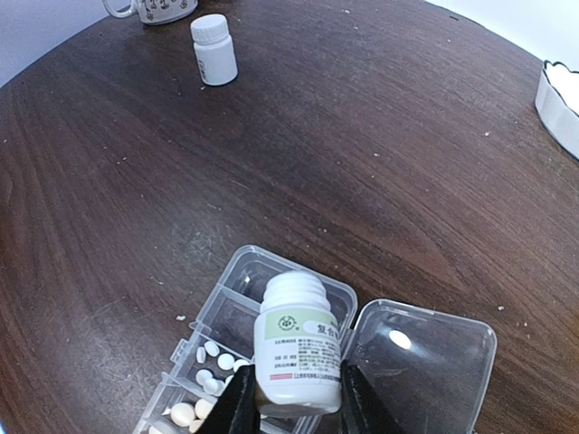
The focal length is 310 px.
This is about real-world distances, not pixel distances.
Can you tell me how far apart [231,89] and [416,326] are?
0.227 metres

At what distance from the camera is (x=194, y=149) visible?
20.9cm

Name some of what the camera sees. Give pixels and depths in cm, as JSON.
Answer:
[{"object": "small white green-labelled plastic bottle", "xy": [297, 348], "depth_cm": 8.3}]

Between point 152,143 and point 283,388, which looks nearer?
point 283,388

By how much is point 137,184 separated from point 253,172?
0.271 ft

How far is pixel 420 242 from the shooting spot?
17.1cm

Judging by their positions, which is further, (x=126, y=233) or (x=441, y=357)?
(x=126, y=233)

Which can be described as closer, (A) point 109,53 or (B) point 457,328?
(B) point 457,328

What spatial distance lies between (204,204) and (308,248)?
7.0 cm

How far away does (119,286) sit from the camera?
6.15 inches

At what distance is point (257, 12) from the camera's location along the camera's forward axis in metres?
0.341

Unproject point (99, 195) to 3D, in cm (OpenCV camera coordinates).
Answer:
(-14.0, -1.4, 18.9)

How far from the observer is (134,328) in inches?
5.66

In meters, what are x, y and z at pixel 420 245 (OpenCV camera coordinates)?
(0.074, 0.018, 0.170)

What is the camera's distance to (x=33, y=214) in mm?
181

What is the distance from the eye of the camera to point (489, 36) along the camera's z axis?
1.117 ft

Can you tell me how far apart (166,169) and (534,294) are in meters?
0.261

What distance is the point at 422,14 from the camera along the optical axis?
35.5 centimetres
